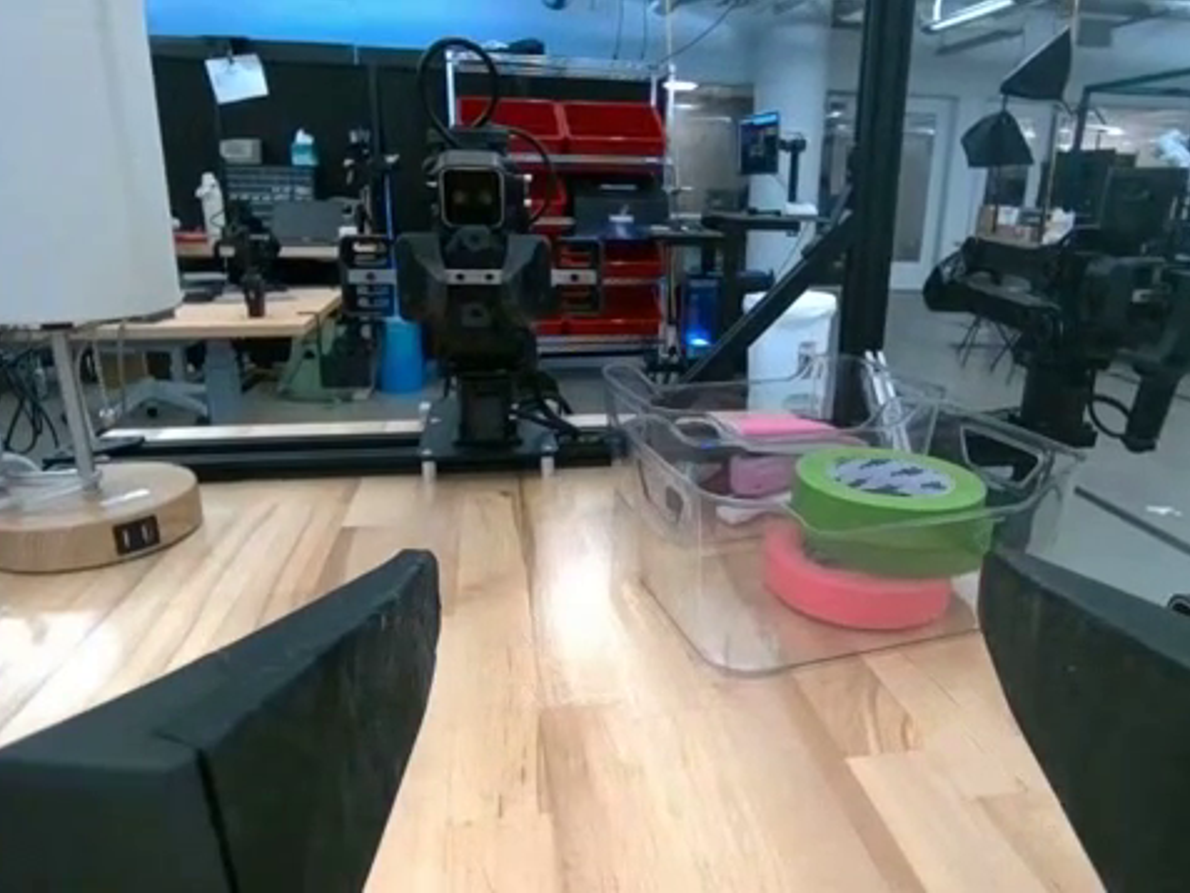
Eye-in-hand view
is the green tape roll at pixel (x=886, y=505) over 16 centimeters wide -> No
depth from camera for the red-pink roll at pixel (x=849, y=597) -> 49.6 centimeters
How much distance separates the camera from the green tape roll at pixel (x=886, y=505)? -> 48.4 centimeters
